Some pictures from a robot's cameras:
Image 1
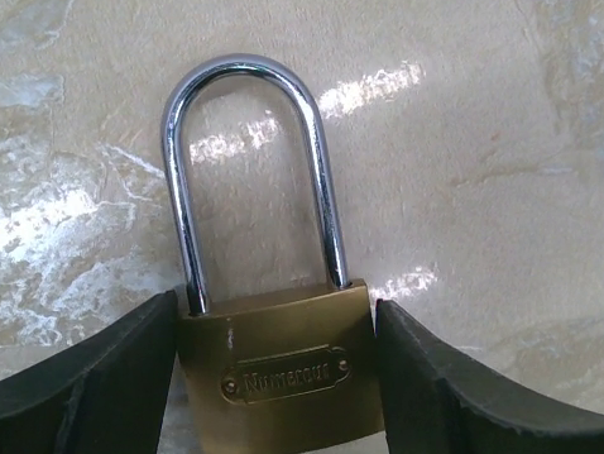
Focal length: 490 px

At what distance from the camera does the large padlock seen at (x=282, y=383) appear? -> 13.9cm.
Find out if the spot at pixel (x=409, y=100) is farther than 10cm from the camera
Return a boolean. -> True
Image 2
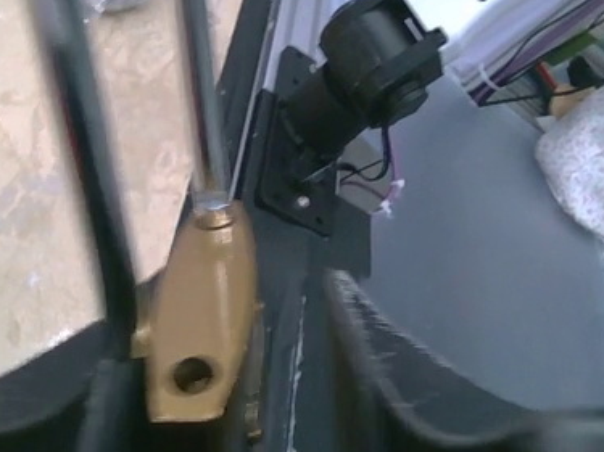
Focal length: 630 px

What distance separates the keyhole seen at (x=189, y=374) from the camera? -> 9.1cm.
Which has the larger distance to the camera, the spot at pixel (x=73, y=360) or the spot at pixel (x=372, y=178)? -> The spot at pixel (x=372, y=178).
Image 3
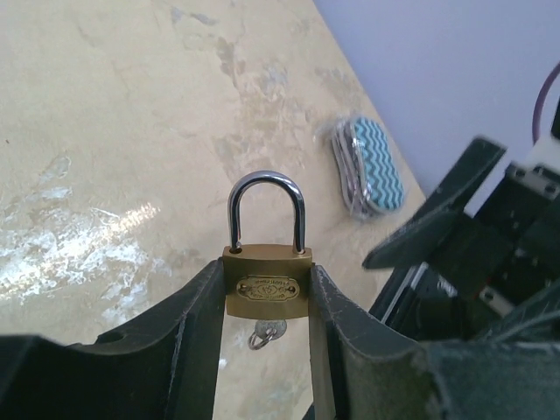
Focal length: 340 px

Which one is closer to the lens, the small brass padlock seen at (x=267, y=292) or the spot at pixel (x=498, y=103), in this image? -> The small brass padlock seen at (x=267, y=292).
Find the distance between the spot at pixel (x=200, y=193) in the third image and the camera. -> 35.5cm.
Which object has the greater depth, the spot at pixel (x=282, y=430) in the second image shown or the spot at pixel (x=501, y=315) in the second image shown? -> The spot at pixel (x=501, y=315) in the second image shown.
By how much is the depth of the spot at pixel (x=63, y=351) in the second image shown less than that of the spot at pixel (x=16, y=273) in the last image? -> 14.5cm.
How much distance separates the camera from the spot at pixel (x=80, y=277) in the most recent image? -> 26.3cm.
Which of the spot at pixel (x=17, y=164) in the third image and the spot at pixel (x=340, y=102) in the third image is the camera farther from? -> The spot at pixel (x=340, y=102) in the third image.
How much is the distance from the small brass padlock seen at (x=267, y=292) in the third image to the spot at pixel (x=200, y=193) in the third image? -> 23.3cm.
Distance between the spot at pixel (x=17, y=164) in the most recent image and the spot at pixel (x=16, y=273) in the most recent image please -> 8.4cm.
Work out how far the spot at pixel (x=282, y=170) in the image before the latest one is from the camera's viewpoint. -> 49.3cm.
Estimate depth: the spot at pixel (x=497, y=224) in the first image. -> 16.6cm.
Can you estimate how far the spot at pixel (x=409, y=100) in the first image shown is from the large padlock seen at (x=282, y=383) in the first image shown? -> 9.6cm.
